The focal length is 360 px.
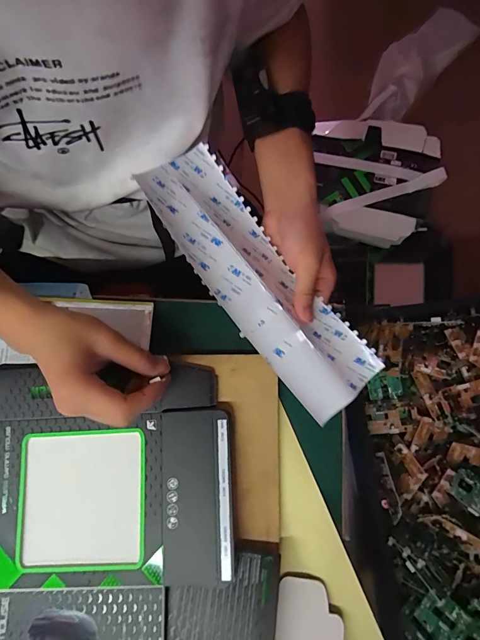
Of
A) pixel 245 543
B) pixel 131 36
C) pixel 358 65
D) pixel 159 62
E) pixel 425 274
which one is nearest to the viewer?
pixel 131 36

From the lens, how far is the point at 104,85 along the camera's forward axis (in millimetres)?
273

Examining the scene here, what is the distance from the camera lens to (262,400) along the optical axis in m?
0.381

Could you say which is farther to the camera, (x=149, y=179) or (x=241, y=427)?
(x=241, y=427)

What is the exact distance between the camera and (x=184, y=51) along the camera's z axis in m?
0.269

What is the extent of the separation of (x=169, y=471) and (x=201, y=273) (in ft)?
0.645

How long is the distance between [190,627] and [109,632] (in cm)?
7.3

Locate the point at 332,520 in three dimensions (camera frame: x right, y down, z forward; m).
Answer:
(0.095, 0.207, 0.374)

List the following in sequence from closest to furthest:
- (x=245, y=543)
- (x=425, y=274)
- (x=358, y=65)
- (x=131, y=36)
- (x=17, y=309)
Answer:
1. (x=131, y=36)
2. (x=17, y=309)
3. (x=245, y=543)
4. (x=425, y=274)
5. (x=358, y=65)

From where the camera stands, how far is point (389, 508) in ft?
1.466

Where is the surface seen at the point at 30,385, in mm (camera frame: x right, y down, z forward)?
(-214, 67, 370)

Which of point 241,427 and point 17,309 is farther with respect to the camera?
point 241,427

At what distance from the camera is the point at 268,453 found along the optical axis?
0.371 meters

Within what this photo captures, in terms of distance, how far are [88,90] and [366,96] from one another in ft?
4.394

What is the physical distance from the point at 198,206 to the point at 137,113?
0.303 ft

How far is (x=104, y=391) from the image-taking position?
0.289 meters

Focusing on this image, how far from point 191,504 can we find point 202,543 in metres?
0.036

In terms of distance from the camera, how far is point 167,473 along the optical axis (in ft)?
1.165

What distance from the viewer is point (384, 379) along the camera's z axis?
503 mm

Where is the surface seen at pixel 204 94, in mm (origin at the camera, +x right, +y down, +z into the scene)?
(-31, -193, 310)

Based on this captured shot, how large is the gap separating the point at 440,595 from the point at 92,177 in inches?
25.22

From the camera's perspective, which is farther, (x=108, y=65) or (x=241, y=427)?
(x=241, y=427)

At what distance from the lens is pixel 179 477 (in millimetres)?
354
